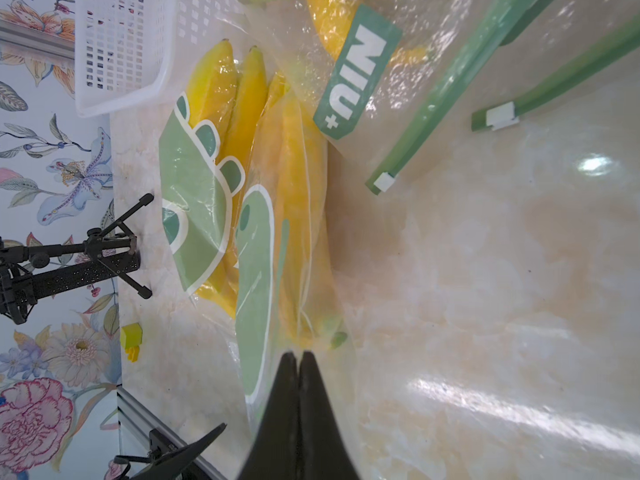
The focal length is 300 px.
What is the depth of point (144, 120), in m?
0.55
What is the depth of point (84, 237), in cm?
67.8
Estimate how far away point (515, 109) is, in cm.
17.4
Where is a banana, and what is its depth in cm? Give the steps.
Position in the image: (211, 88)
Edges: (188, 85), (234, 96)
Span in pixels = sqrt((234 - 188)^2 + (96 - 85)^2) = 47 px
Physical span: about 3.6 cm
Depth = focal length * physical span / span in pixels = 300 * 3.6 / 47 = 23.0 cm
